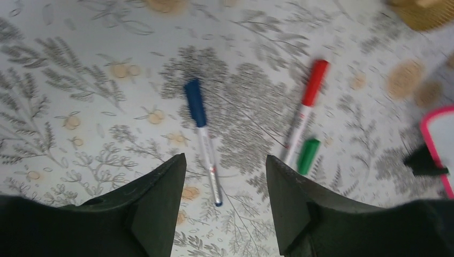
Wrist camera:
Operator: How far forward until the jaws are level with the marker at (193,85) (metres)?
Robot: 0.068m.
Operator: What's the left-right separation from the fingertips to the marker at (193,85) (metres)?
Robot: 0.027m left.
